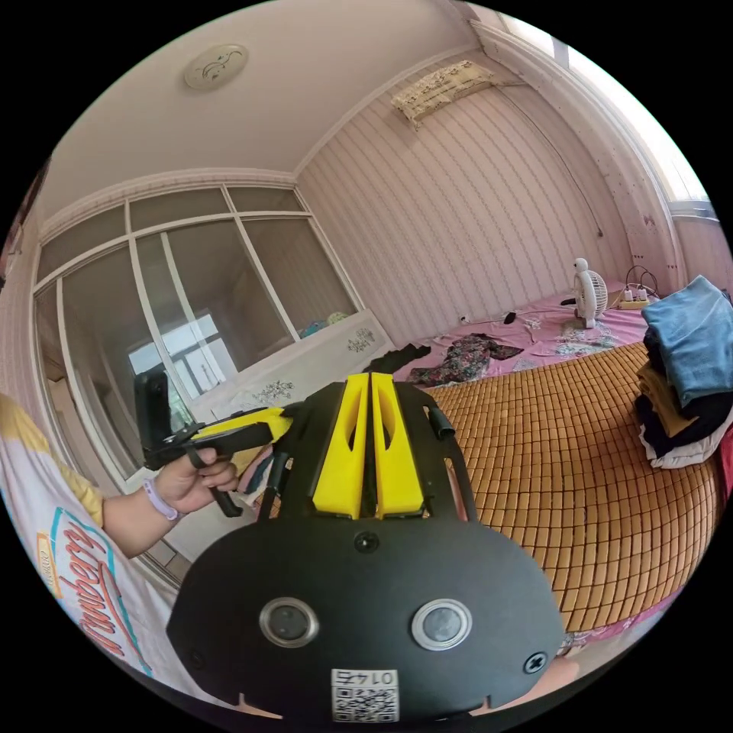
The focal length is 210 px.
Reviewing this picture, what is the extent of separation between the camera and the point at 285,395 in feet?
4.111

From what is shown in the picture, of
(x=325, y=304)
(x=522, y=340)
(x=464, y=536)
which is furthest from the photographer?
(x=325, y=304)

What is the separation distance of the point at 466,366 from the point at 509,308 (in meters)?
0.988

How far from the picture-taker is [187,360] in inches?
38.91

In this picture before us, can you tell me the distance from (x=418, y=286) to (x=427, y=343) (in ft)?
1.662

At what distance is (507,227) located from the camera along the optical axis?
113.7 centimetres

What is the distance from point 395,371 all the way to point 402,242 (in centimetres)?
110.3

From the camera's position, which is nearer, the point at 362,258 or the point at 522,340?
the point at 522,340

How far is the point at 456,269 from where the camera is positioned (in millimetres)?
1495

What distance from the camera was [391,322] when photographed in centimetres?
199.0

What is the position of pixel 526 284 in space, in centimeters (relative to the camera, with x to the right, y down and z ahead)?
(117.5, -66.9, 125.4)

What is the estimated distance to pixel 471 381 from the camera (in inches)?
31.94

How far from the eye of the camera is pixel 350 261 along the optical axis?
1.886 metres

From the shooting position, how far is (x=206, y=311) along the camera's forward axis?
3.692 ft

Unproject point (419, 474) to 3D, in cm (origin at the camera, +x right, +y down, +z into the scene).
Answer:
(1.7, 3.3, 6.5)

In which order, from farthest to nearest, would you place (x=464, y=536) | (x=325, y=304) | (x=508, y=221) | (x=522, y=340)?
1. (x=325, y=304)
2. (x=508, y=221)
3. (x=522, y=340)
4. (x=464, y=536)

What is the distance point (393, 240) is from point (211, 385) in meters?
1.740

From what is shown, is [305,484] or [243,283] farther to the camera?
[243,283]

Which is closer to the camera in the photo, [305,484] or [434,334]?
[305,484]

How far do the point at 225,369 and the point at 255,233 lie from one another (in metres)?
1.193

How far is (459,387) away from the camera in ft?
2.698

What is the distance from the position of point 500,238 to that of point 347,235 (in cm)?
132.8

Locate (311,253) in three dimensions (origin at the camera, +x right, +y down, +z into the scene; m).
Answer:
(-0.534, -1.140, 1.807)
